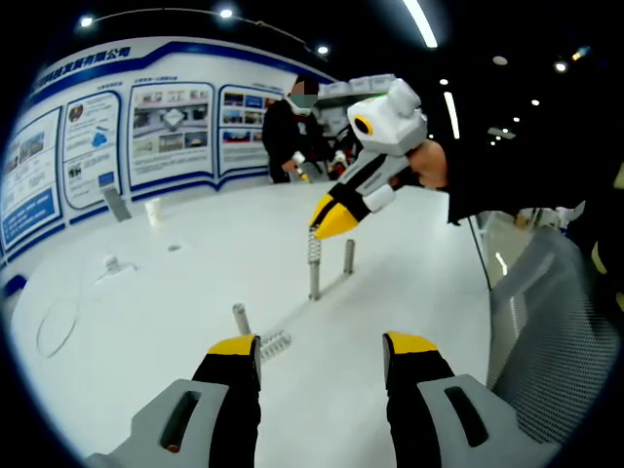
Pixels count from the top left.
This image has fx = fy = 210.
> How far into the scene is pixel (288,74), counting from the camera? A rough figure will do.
220 centimetres
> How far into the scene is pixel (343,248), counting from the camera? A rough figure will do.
44 centimetres
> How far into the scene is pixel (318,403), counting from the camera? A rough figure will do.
14 centimetres
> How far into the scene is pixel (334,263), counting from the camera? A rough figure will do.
37 centimetres
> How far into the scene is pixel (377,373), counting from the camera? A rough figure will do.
17 centimetres
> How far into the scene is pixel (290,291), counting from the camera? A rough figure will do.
30 centimetres
